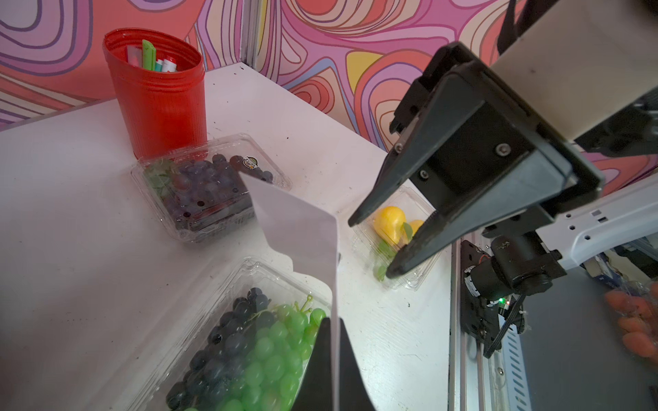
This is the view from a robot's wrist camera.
**Assuming x increases rightward, does the dark grape box at x=190, y=184 have a larger x-coordinate than the image's centre pixel?
a: yes
b: no**
b

**Moving the dark grape box at x=190, y=184 away from the photo's centre by pulling: which side is the puller on, left or right?
a: left
b: right**
a

